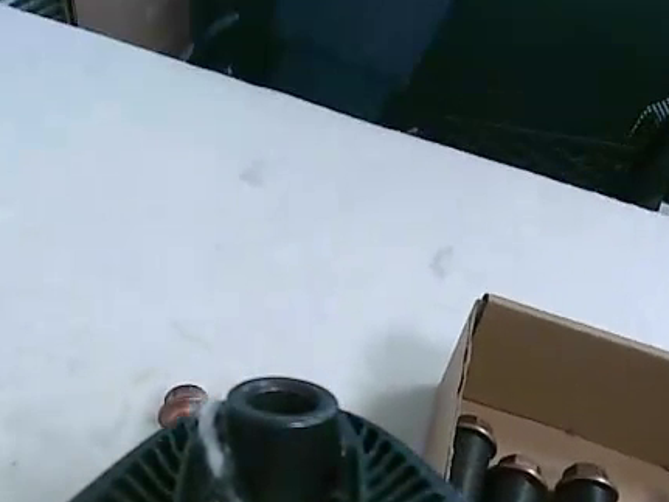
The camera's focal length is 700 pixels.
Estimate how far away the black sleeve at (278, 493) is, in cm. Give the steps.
Physical size ≈ 2.1 cm
Endpoints: (216, 489), (337, 498)
Size in the image = sqrt((337 - 216)^2 + (498 - 489)^2) = 121 px
Distance = focal length * physical size / size in the image = 700 * 2.1 / 121 = 12.1 cm
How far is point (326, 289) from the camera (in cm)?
29.9
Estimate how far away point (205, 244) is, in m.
0.304
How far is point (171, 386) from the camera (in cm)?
24.3
